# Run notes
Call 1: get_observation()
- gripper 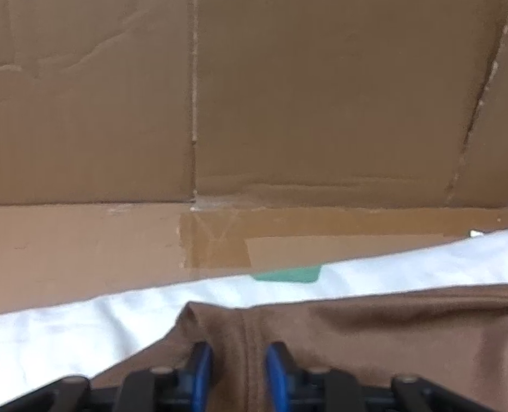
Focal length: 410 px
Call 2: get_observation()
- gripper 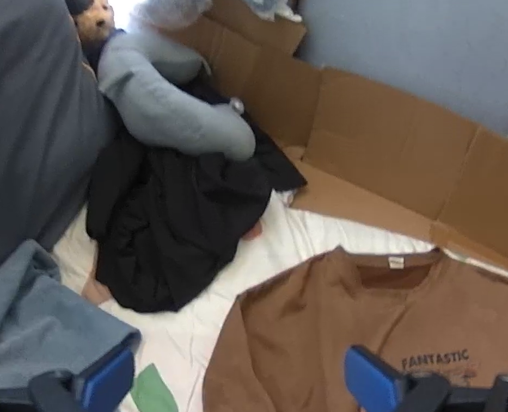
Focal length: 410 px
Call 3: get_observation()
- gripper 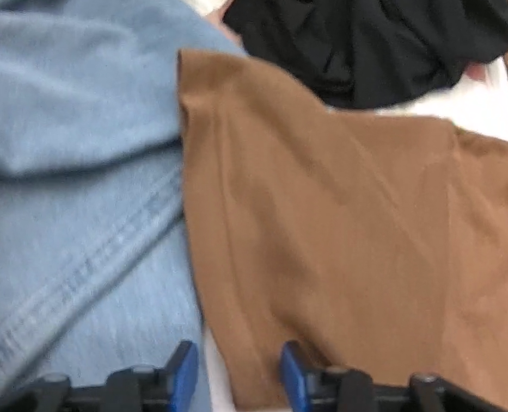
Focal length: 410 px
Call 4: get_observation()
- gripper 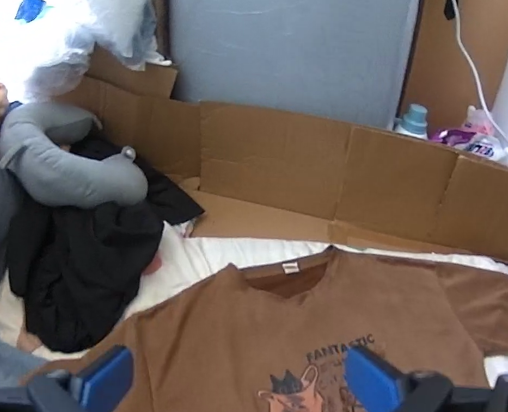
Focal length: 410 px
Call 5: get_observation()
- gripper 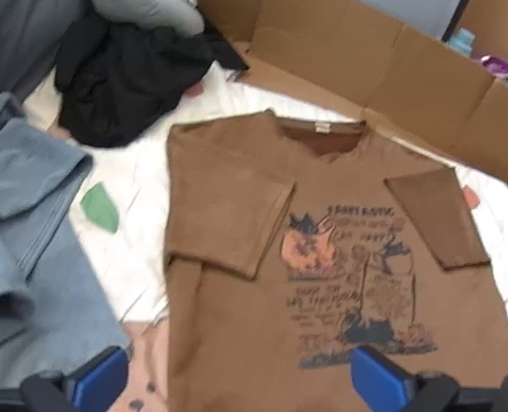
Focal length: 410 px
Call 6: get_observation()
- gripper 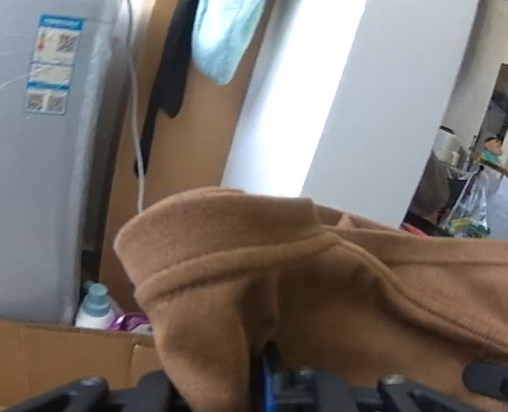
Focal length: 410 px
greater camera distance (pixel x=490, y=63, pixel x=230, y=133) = pixel x=490, y=63
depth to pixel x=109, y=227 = 86.4 centimeters
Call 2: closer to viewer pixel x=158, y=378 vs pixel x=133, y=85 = pixel x=158, y=378
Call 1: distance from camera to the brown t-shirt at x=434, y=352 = 16.4 centimeters
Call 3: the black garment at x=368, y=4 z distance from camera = 27.4 centimeters
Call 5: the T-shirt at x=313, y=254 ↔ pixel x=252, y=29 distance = 56.6 centimeters
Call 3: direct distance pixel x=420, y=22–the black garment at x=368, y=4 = 4.3 centimeters
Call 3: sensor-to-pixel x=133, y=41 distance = 23.0 centimeters
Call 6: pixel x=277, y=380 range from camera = 10.4 centimeters
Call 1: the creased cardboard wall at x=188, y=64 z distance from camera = 23.5 centimeters
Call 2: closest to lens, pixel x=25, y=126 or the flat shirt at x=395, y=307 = pixel x=25, y=126
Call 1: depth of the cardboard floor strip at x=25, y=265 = 22.5 centimeters
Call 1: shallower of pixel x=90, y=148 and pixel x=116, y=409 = pixel x=116, y=409
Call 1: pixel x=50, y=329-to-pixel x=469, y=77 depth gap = 8.1 centimeters
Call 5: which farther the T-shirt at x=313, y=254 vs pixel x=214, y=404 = the T-shirt at x=313, y=254
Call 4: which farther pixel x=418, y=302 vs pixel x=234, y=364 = pixel x=418, y=302
